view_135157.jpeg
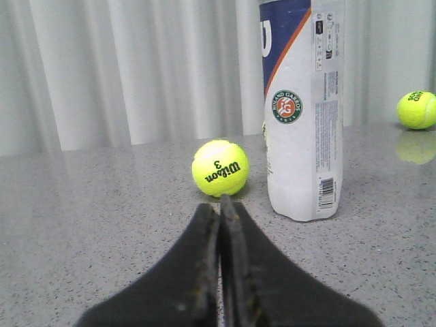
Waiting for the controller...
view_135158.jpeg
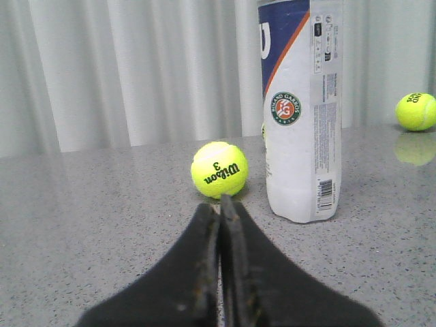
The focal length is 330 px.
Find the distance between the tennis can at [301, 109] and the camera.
Approximately 11.4 inches.
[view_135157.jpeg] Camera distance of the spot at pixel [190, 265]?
Approximately 3.0 inches.
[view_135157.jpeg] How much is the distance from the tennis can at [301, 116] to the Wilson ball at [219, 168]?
Approximately 4.6 inches.
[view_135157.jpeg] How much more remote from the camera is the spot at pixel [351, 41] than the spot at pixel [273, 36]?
Approximately 13.3 inches.
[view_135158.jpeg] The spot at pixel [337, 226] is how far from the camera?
Approximately 12.5 inches.
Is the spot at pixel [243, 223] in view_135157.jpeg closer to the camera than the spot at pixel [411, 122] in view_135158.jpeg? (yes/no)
Yes.
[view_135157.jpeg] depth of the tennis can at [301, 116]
Approximately 11.5 inches.
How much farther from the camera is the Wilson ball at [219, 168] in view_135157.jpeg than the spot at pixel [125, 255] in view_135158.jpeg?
2.4 inches.
